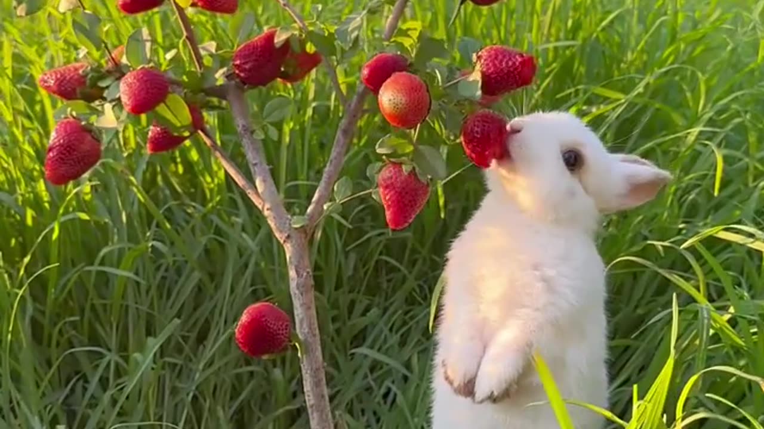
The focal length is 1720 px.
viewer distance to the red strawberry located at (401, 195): 905 mm
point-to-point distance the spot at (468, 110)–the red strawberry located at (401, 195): 62 mm
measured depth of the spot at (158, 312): 1199 mm
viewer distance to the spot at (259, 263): 1213 mm
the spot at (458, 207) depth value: 1289 mm
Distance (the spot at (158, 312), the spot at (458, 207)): 243 mm
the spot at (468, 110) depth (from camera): 924 mm
